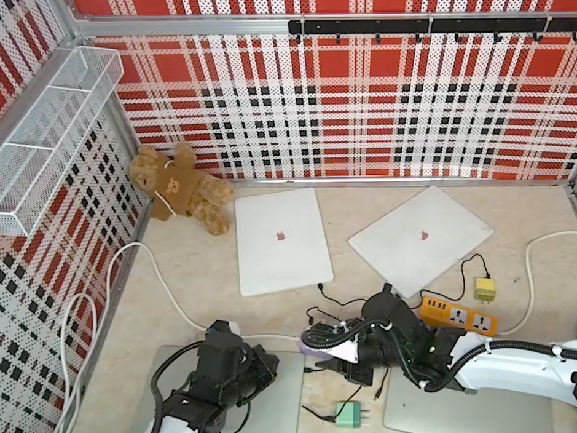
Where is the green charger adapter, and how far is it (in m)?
(351, 413), 0.827 m
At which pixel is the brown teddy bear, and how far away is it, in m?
(175, 185), 1.117 m
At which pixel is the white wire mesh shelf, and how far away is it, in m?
(21, 173), 0.725 m
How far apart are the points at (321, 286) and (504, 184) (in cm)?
61.9
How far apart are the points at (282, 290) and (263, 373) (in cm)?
26.7
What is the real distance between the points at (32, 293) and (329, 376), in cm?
56.7
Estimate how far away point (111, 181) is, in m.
1.086
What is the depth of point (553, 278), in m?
1.045
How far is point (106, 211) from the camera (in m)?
1.066
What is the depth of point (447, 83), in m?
1.061
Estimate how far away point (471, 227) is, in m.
1.142
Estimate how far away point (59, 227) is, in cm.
89.3
